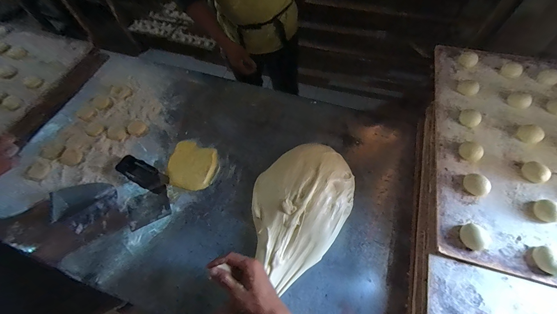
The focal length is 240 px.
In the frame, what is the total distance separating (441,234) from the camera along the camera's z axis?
1.520 feet

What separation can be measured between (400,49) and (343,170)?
1.535m

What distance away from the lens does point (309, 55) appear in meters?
1.660

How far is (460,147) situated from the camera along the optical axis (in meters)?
0.548

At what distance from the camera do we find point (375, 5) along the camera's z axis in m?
1.508

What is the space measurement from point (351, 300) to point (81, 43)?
43.69 inches

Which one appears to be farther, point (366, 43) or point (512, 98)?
point (366, 43)

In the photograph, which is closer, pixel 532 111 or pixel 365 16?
pixel 532 111

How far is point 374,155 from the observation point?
62.7cm

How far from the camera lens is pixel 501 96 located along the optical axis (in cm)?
62.0

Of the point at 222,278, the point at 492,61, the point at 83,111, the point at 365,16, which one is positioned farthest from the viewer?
the point at 365,16

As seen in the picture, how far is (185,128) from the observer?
2.312 ft

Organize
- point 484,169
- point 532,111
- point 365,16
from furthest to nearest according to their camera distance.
point 365,16 > point 532,111 > point 484,169

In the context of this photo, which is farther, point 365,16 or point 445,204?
point 365,16

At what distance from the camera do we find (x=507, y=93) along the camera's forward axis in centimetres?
62.2

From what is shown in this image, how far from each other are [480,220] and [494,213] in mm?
38

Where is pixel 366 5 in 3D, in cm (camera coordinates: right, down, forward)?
(54.1, -93.2, 150.3)

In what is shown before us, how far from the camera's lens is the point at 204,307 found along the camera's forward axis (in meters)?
0.495

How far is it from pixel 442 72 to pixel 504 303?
0.547 m

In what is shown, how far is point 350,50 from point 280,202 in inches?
60.11

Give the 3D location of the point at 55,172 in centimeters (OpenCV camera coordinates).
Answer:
(-61.4, 4.1, 67.5)

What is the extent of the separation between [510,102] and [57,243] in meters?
1.156

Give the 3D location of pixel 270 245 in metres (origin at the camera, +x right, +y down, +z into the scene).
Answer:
(-0.015, 0.181, 0.497)
